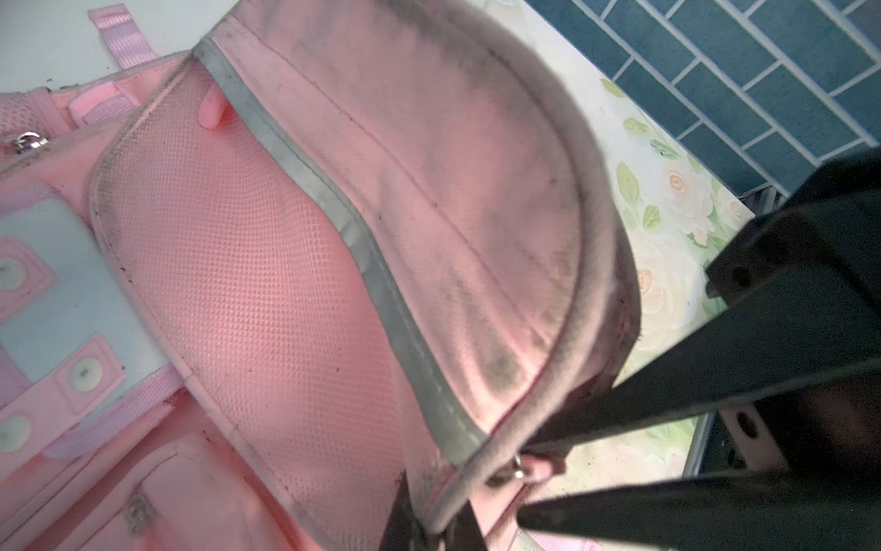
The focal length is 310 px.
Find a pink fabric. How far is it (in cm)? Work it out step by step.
Location: (124, 39)
Endpoints: (106, 44), (136, 25)
Size in the image = √((136 - 106)² + (44 - 25)²) = 36 px
Actual size ≈ 2.6 cm
Distance from the camera = focal length × actual size / size in the image = 310 × 2.6 / 36 = 22.4 cm
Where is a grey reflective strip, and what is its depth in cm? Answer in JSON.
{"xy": [255, 115], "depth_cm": 11.5}
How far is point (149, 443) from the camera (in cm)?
12.3
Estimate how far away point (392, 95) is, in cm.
8.6
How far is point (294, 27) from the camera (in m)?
0.110
